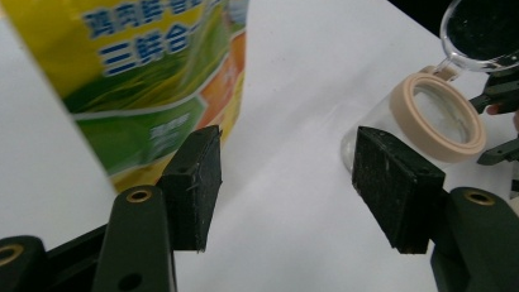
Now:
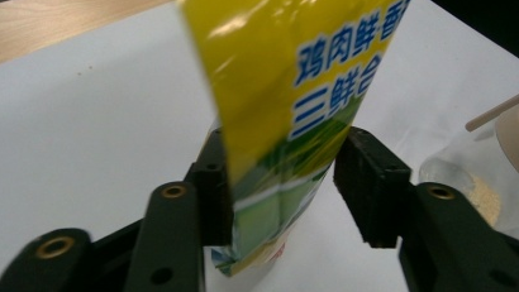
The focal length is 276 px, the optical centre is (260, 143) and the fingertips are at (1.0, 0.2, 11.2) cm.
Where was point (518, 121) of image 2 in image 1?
[402, 93]
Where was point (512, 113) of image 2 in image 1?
[401, 86]
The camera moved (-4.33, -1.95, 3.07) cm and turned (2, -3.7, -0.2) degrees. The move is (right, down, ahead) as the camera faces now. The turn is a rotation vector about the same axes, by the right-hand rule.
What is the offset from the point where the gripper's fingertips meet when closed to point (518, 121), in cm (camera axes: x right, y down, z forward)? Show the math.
Match in image 1: (402, 93)
Lens distortion: small
Corrected for the turn = (402, 93) rotated by (-2, 3.7, 0.2) degrees = (425, 102)
Parallax in x = 425 - 518 = -93 px
Pixels from centre = 425 - 260 = 165 px
Depth = (focal length * move right - pixels from centre * move ahead) / parallax = (276 * (-4.33) - 165 * 3.07) / (-93) = (-1195.08 - 506.55) / (-93) = -1701.63 / (-93) = 18.3 cm
Right of the camera: about 17.3 cm
Down from the camera: about -1.4 cm
From the fingertips = (right, down, depth) - fingertips = (17.3, -1.4, 18.3) - (1.0, 0.2, 11.2) = (16.3, -1.6, 7.1) cm
If I closed now, would that point be between the fingertips? no
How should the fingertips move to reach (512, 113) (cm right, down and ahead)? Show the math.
Match in image 1: (401, 86)
Lens distortion: small
Corrected for the turn = (401, 86) rotated by (-2, 3.7, 0.2) degrees = (423, 95)
Parallax in x = 423 - 512 = -89 px
Pixels from centre = 423 - 260 = 163 px
Depth = (focal length * move right - pixels from centre * move ahead) / parallax = (276 * (-4.33) - 163 * 3.07) / (-89) = (-1195.08 - 500.41) / (-89) = -1695.49 / (-89) = 19.1 cm
Right of the camera: about 17.6 cm
Down from the camera: about -2.1 cm
From the fingertips = (right, down, depth) - fingertips = (17.6, -2.1, 19.1) - (1.0, 0.2, 11.2) = (16.6, -2.3, 7.9) cm
If I closed now, would that point be between the fingertips? no
